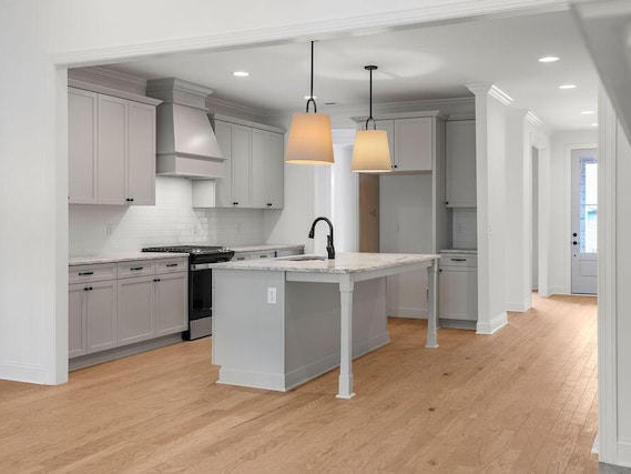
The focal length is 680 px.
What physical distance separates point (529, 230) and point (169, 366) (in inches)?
219

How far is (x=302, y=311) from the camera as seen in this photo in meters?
4.96

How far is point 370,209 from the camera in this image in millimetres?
8640

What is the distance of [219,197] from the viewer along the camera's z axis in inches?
302

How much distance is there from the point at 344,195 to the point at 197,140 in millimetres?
3080

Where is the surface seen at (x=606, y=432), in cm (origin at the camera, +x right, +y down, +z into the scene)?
(138, 93, 321)

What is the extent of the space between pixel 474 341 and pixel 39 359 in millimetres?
4011

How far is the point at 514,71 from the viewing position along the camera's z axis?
21.4 ft

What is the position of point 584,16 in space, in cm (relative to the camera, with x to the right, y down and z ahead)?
(25, -21, 63)

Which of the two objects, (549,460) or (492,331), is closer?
(549,460)

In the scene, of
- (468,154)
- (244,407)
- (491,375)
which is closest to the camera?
(244,407)

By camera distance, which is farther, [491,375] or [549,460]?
[491,375]

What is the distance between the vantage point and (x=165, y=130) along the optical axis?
268 inches

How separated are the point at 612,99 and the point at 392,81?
6.42 m

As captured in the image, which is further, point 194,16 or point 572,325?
point 572,325

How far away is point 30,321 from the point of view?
4.98 meters

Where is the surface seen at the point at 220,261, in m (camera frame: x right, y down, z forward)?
(-1.00, 0.25, 7.11)

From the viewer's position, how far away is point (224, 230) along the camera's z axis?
828cm

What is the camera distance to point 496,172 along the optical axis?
757cm

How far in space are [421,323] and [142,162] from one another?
3.63 meters

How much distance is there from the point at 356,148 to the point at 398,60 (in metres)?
0.95

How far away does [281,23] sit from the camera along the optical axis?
409 centimetres

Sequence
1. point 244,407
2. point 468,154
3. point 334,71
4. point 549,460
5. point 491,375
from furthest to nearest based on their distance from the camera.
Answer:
point 468,154 > point 334,71 > point 491,375 > point 244,407 > point 549,460
